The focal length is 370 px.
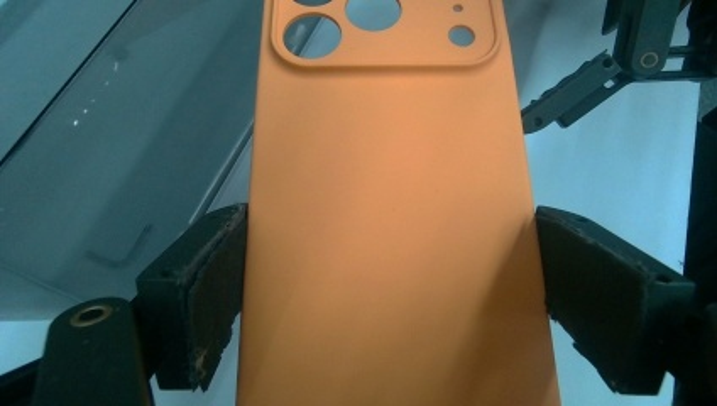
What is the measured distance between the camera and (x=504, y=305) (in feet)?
0.267

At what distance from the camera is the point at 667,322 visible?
0.196 feet

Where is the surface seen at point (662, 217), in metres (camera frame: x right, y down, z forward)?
(0.160, 0.007, 0.191)

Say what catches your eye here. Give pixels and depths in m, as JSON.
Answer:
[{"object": "orange phone case", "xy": [389, 220], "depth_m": 0.087}]

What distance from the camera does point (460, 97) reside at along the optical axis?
97mm

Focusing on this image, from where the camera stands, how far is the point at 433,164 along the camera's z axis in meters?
0.091

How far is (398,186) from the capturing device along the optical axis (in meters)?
0.089

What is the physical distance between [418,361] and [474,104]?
65mm

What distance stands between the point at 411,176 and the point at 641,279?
0.049 meters

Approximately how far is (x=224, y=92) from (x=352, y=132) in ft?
0.404

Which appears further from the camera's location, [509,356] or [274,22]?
[274,22]

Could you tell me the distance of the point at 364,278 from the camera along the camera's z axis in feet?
0.271

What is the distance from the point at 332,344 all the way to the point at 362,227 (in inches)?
1.04

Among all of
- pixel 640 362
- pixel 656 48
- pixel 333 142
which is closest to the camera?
pixel 640 362

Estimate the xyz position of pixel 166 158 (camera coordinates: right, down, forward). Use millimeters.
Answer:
(-92, -22, 175)

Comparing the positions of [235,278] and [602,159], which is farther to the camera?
[602,159]

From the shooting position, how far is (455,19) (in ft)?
0.330

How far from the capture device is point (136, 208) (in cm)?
16.7
